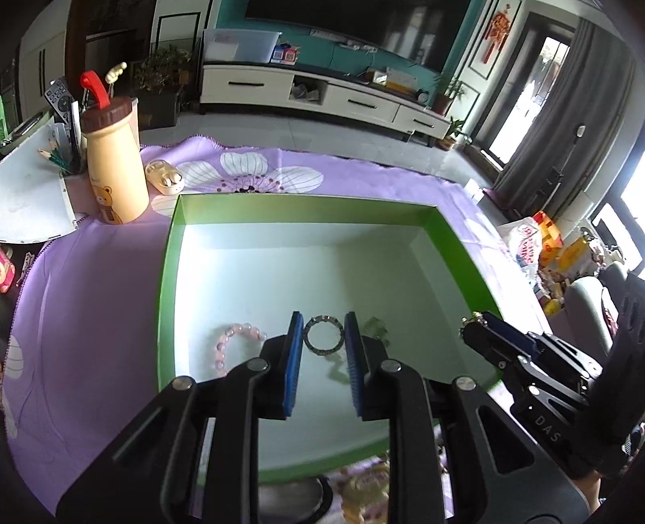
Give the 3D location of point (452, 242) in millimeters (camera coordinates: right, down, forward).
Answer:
(146, -15, 250)

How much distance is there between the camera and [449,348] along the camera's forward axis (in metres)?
0.234

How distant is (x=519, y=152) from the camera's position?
157.4 cm

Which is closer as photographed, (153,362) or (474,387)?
(474,387)

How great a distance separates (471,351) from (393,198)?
0.268 meters

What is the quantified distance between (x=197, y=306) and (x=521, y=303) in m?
0.480

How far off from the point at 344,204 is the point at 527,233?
1103 mm

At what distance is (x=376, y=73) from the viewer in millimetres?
1560

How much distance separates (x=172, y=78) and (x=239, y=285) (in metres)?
1.786

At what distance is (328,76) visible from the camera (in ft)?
4.471

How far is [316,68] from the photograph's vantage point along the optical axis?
143.8 centimetres

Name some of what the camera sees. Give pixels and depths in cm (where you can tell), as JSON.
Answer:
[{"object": "pink bead bracelet", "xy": [232, 345]}, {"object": "open green cardboard box", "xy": [166, 282], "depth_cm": 13.7}, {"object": "small sparkly silver ring", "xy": [323, 335]}]

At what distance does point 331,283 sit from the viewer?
252mm

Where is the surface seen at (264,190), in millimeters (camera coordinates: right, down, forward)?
(-77, -86, 316)

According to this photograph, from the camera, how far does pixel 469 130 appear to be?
2.190 metres

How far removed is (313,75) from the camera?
4.393ft

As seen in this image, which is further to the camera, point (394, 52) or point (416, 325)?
point (394, 52)
